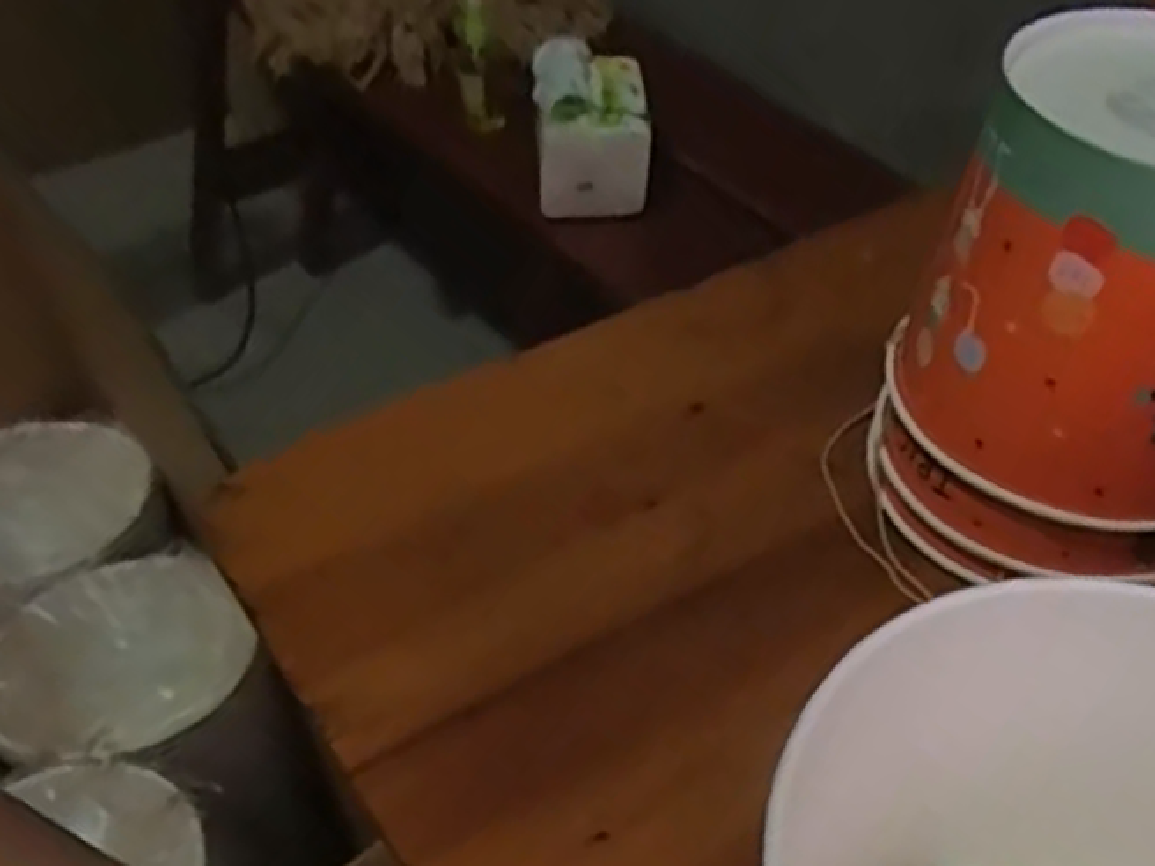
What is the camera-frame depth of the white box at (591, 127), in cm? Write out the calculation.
Edge pixels: (573, 37), (586, 219)
True size across the view ≈ 16.3 cm
Apparent size = √((586 − 573)² + (219 − 37)²) = 182 px
Focal length ≈ 1140 px
Depth = focal length × true size / apparent size = 1140 × 16.3 / 182 = 102.1 cm
